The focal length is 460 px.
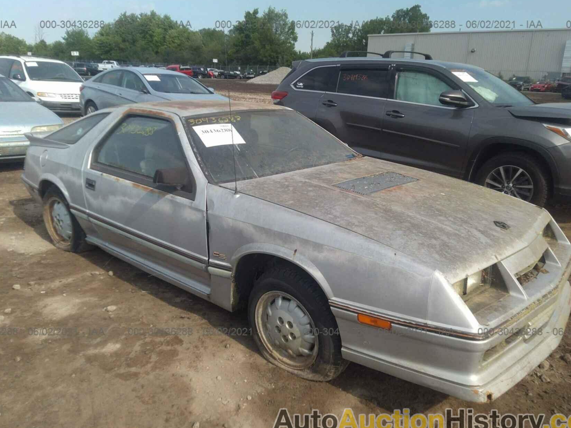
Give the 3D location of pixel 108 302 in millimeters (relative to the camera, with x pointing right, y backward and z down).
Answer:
(-1367, -3595, 684)

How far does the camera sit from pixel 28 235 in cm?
495

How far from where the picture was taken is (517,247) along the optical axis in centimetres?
244

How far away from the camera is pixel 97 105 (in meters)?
10.2

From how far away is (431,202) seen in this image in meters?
2.82

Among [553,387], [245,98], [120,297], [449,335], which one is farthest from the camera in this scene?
[245,98]

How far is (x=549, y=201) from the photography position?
16.1 feet

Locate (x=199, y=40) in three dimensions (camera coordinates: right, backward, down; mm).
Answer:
(-7730, -41349, -15658)

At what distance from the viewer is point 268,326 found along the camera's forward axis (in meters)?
2.78

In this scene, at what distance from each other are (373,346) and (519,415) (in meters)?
0.92

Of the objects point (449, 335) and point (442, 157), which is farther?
point (442, 157)

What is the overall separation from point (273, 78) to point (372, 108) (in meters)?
40.5

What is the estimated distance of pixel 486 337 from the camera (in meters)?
2.00

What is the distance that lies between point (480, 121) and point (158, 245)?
382 centimetres

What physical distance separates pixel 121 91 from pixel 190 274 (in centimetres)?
759

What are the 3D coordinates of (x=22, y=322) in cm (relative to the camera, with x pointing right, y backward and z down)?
(-187, -332, 77)

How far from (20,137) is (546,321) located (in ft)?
24.7

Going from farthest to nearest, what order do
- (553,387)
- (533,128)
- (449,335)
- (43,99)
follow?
1. (43,99)
2. (533,128)
3. (553,387)
4. (449,335)

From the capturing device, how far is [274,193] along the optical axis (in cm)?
283

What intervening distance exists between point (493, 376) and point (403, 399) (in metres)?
0.62

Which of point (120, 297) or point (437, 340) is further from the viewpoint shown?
point (120, 297)

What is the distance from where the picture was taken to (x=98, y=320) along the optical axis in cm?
334

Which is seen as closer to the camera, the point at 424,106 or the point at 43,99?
the point at 424,106
